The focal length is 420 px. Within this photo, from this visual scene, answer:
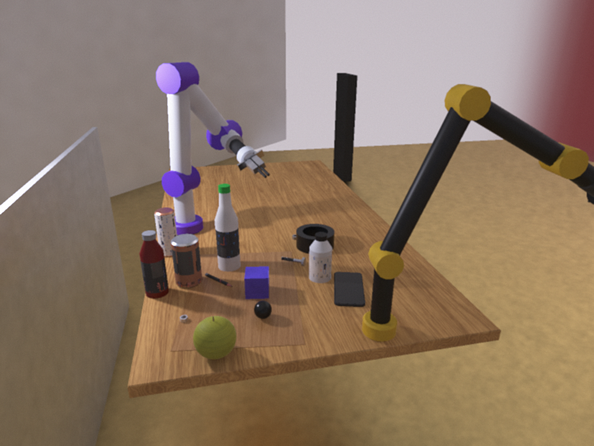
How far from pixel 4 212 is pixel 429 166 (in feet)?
3.082

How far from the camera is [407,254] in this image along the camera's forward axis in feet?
4.040

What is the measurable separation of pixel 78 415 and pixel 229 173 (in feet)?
3.664

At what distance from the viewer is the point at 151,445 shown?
150.6cm

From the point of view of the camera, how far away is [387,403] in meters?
1.687

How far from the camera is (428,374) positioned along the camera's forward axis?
183.4 centimetres

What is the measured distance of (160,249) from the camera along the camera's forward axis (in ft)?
3.246

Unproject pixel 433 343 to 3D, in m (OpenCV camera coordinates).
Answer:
(0.283, 0.251, 0.883)

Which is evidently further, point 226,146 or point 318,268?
point 226,146

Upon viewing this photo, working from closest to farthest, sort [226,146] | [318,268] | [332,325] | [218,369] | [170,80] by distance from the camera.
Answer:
1. [218,369]
2. [332,325]
3. [318,268]
4. [170,80]
5. [226,146]

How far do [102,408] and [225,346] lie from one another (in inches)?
44.94

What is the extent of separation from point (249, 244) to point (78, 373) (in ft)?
2.368

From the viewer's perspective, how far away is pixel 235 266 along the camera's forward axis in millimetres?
1139

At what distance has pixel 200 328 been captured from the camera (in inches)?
31.51

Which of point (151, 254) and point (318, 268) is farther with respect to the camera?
point (318, 268)

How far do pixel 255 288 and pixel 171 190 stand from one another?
18.93 inches

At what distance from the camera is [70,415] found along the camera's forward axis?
128.6 cm

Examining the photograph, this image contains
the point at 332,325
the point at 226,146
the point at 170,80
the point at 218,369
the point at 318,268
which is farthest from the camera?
the point at 226,146

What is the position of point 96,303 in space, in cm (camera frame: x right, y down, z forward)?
(-79.0, 31.8, 167.7)

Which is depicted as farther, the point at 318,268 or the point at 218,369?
the point at 318,268

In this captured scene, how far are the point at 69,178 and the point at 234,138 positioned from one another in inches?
24.50

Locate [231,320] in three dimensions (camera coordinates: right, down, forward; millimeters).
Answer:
(-145, 215, 936)

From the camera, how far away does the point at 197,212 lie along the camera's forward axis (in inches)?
60.26
